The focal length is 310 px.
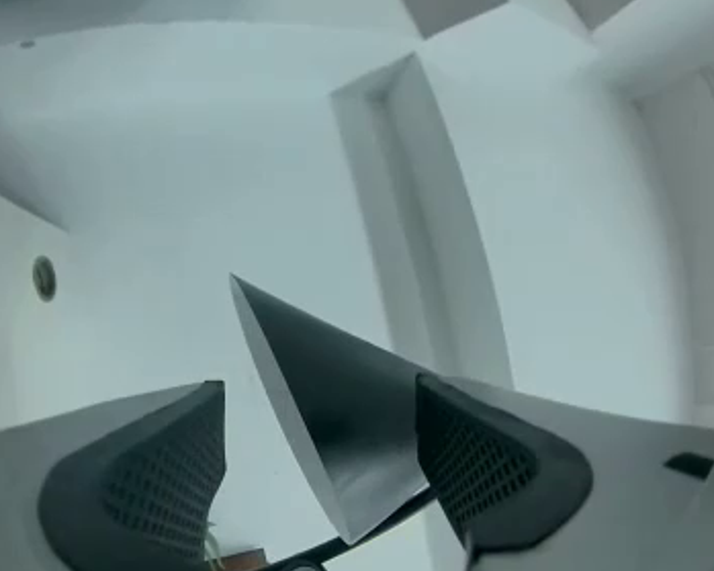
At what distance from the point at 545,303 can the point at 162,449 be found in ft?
2.364

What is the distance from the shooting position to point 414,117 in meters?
0.612

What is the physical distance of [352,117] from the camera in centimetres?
63.7

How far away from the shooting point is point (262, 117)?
546mm

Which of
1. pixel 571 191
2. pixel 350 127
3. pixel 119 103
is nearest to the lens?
pixel 119 103

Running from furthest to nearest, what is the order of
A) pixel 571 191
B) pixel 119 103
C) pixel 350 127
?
pixel 571 191, pixel 350 127, pixel 119 103

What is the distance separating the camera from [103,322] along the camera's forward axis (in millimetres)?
409

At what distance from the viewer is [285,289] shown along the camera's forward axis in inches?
21.70

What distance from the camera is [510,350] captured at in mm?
570

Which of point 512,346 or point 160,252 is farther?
point 512,346

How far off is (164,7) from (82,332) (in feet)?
1.792

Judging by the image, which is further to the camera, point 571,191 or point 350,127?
point 571,191

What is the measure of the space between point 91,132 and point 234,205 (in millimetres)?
317

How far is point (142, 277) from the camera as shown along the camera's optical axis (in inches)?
17.37

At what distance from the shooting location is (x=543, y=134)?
28.03 inches

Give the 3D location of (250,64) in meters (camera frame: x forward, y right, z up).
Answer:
(0.460, -0.192, 0.410)

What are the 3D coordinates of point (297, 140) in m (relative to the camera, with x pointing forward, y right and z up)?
(0.576, -0.118, 0.296)

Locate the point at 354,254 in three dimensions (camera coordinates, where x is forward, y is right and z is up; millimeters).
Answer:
(616, -3, 61)

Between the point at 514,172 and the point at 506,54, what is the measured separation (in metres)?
0.331

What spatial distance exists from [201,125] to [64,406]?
0.561 m

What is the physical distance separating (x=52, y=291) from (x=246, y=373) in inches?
14.06

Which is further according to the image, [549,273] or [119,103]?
[549,273]

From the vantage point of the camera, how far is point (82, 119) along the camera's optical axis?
15.20 inches
